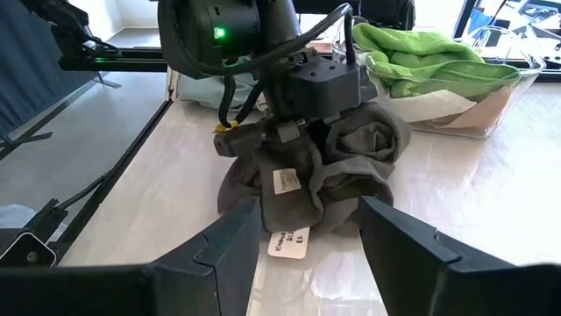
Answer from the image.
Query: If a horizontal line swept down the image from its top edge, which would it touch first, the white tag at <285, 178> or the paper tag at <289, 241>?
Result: The white tag
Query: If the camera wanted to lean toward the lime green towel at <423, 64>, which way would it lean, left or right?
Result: Right
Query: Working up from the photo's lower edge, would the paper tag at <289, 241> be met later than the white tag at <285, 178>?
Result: No
